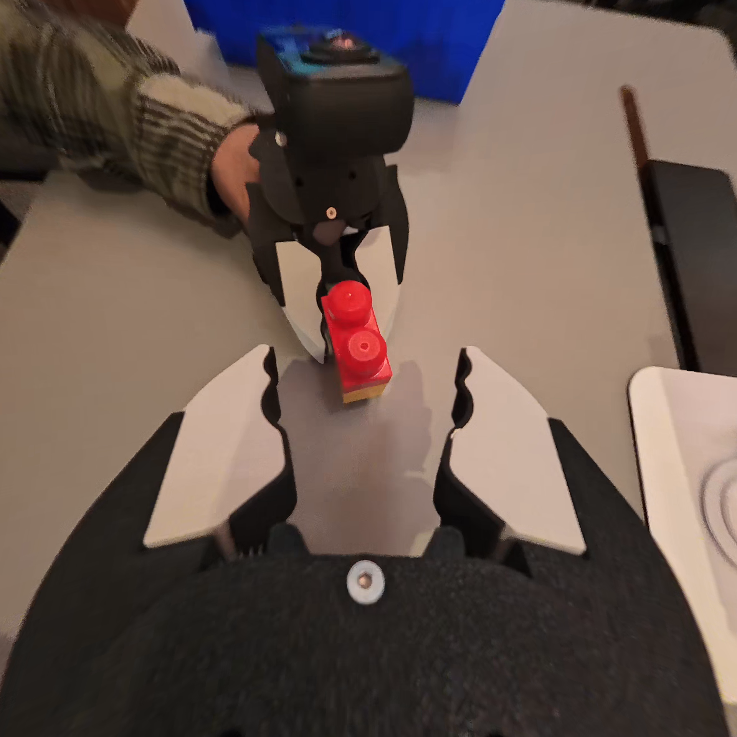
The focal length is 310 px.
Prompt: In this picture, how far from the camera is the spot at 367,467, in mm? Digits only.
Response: 228

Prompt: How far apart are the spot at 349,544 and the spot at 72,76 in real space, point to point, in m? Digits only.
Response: 0.360

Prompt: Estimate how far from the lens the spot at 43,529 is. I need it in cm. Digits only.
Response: 20.0

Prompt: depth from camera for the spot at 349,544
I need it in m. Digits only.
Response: 0.212

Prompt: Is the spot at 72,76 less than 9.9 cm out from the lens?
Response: No.

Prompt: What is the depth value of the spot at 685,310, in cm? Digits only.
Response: 29.2

